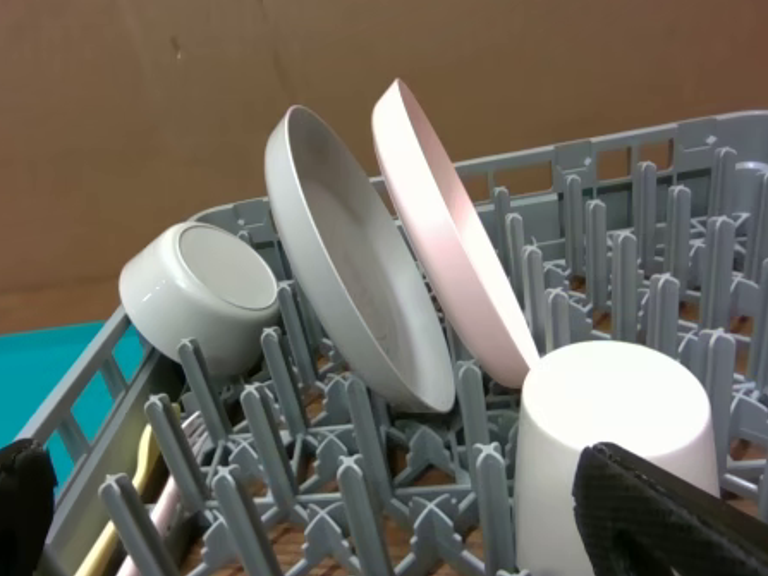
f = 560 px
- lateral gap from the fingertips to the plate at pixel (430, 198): 5 centimeters right
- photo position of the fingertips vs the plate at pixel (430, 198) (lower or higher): lower
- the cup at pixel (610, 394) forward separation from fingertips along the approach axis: 8 centimeters
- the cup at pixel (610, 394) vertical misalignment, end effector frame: 5 centimeters down
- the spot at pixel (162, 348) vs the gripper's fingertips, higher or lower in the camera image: higher
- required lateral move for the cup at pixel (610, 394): right
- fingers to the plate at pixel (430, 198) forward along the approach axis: 16 centimeters
